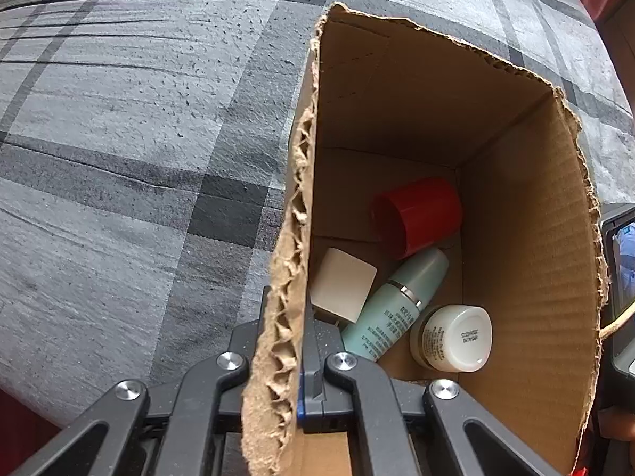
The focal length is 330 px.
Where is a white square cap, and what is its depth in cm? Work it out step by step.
Position in the image: (341, 283)
Opposite edges: (315, 275), (366, 299)
Size in pixels = √((366 − 315)² + (299 − 275)²) = 56 px
True size ≈ 3.0 cm
Distance = focal length × true size / size in pixels = 330 × 3.0 / 56 = 17.7 cm
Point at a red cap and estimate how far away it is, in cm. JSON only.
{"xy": [419, 214], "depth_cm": 17.8}
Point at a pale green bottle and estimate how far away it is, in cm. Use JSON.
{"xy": [395, 301], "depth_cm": 16.8}
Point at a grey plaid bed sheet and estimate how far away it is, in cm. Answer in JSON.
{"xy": [101, 137], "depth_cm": 22.0}
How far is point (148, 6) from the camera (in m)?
0.260
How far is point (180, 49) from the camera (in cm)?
24.2
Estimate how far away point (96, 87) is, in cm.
23.3
